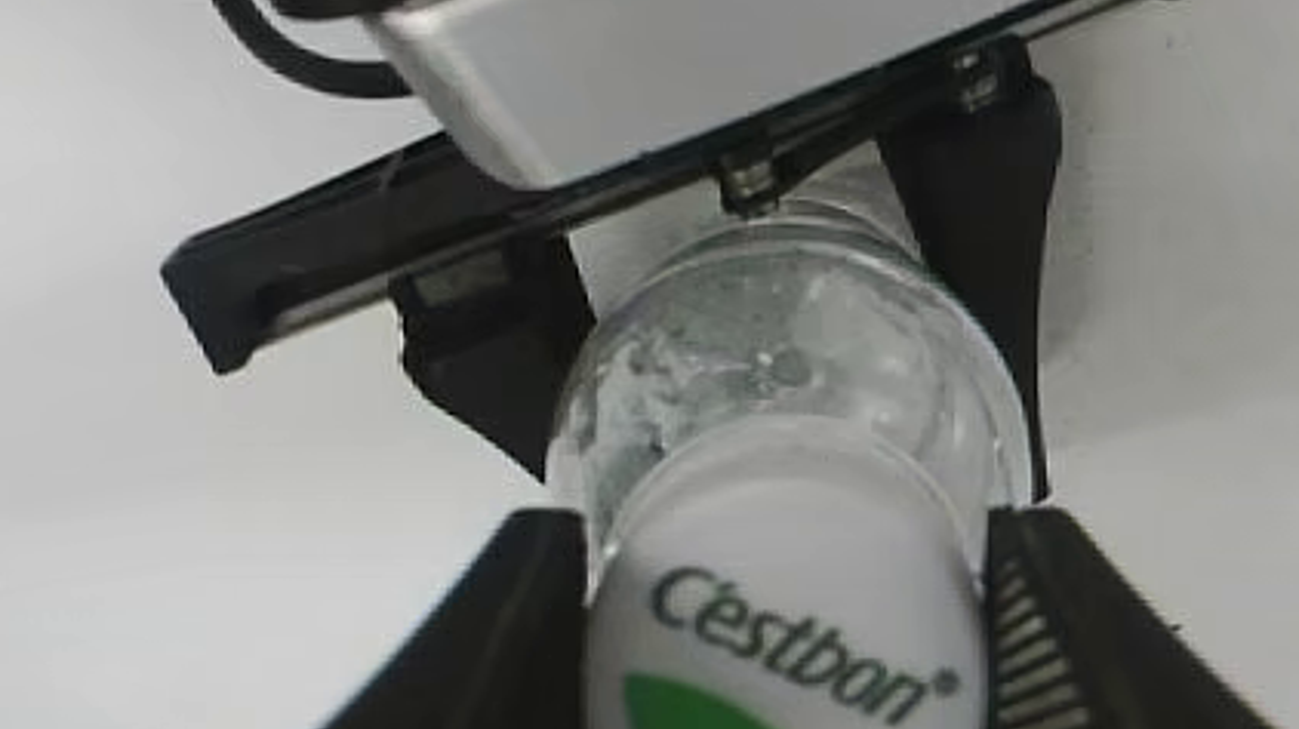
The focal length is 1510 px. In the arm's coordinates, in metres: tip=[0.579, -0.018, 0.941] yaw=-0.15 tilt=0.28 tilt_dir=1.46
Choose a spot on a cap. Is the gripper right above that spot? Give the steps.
Cap: pixel (774, 687)
Where the gripper would land: (790, 623)
Gap right in the image ~ -0.001 m
Gap up in the image ~ 0.001 m
Image right, in the arm's axes = (cos(yaw), sin(yaw)) = (cos(-0.15), sin(-0.15)) = (0.989, -0.149)
Image up, in the arm's axes = (-sin(yaw), cos(yaw)) = (0.149, 0.989)
Move = gap right * image right + gap up * image up = -0.001 * (0.989, -0.149) + 0.001 * (0.149, 0.989) = (-0.001, 0.001) m
Goal = tip + move = (0.579, -0.018) + (-0.001, 0.001) = (0.578, -0.017) m
Distance to move = sqrt((-0.001)**2 + 0.001**2) = 0.001 m
Lined up (within 0.02 m)? 0.001 < 0.02, so yes
